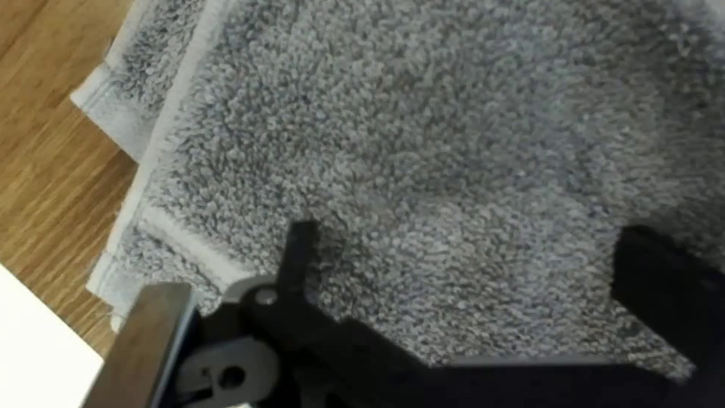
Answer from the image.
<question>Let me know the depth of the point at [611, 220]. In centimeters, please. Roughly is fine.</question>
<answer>15 cm</answer>
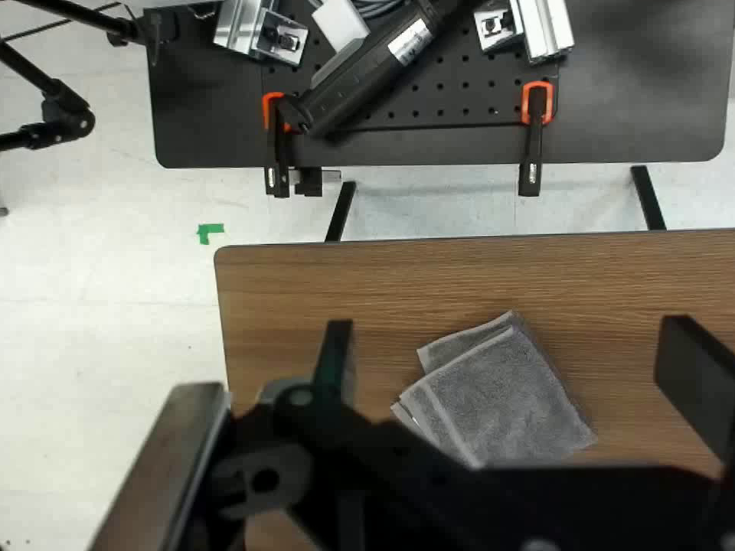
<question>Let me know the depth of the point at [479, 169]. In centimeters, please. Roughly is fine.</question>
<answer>130 cm</answer>
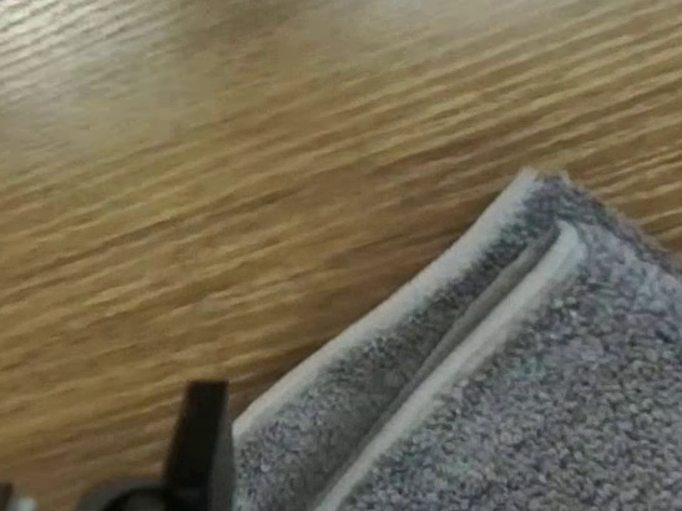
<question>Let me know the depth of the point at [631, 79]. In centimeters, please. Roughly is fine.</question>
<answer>22 cm</answer>
